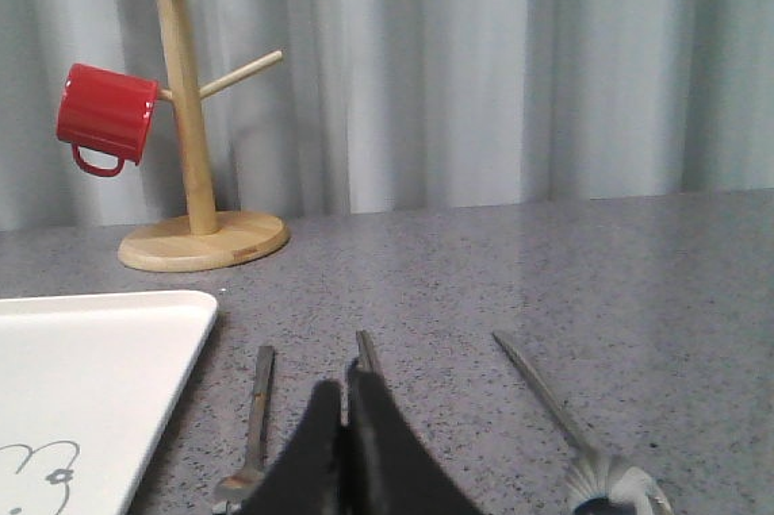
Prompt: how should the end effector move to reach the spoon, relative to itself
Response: 99 mm to the right, 105 mm down and 95 mm forward from the fingertips.

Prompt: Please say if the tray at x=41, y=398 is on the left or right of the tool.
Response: Should be left.

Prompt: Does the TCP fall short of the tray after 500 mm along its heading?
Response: Nope.

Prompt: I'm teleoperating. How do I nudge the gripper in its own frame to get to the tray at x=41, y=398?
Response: Using the gripper's own axes, the move from the fingertips to the tray at x=41, y=398 is 163 mm to the left, 132 mm down and 208 mm forward.

